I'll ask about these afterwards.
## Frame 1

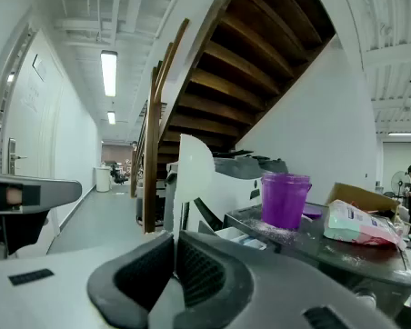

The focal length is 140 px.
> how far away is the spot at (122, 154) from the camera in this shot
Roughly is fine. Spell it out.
three hundred eighty-one centimetres
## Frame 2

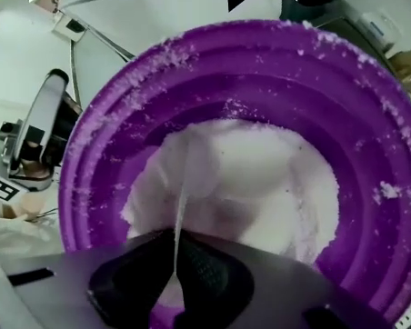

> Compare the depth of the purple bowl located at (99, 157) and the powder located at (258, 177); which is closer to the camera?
the purple bowl
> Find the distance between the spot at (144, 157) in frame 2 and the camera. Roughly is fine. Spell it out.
nine centimetres
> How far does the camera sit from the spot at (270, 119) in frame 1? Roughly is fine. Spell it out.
one hundred seventy-six centimetres
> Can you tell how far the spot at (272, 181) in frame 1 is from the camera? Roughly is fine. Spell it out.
forty-two centimetres
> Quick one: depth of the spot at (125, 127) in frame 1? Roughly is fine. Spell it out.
three hundred seventy-four centimetres
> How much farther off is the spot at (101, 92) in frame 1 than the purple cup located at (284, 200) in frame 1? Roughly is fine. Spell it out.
one hundred ninety centimetres
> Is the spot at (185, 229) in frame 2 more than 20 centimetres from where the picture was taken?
no
